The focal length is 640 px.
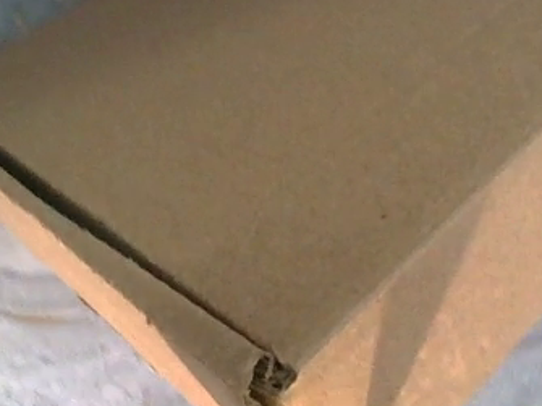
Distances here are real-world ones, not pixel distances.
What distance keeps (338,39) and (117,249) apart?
6.1 cm

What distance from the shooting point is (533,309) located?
122 mm

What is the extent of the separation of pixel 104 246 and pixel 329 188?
0.036m

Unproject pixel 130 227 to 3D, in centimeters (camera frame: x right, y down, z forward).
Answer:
(-2.2, 0.4, 10.2)

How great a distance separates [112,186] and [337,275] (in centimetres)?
4.7

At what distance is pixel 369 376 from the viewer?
8.7 cm

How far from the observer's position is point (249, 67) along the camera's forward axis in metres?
0.129

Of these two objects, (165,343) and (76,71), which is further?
(76,71)

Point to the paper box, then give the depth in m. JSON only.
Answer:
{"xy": [387, 117], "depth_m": 0.107}

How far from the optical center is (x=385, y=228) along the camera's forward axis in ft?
0.295

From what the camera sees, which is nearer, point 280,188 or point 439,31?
point 280,188

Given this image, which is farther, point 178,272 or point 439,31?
point 439,31

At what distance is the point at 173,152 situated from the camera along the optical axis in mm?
114

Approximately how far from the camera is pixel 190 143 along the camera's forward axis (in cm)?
11.5

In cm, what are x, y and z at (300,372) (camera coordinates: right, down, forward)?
(0.4, 2.0, 7.5)

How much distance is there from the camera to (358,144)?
0.104 metres

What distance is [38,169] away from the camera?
124 millimetres
